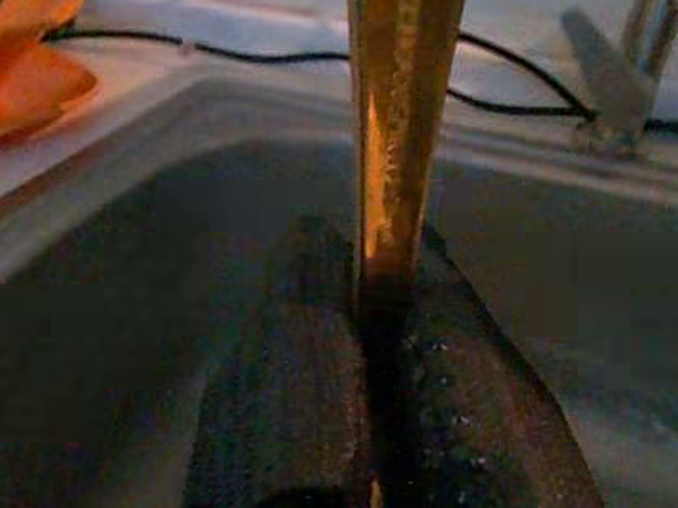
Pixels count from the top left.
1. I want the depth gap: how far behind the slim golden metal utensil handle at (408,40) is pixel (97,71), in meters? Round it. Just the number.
0.35
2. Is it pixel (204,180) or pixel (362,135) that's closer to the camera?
pixel (362,135)
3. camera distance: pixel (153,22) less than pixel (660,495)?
no
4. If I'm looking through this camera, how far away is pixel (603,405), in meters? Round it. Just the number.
0.42
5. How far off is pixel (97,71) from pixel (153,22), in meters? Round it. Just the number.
0.08
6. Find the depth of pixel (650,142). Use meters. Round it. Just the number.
0.41
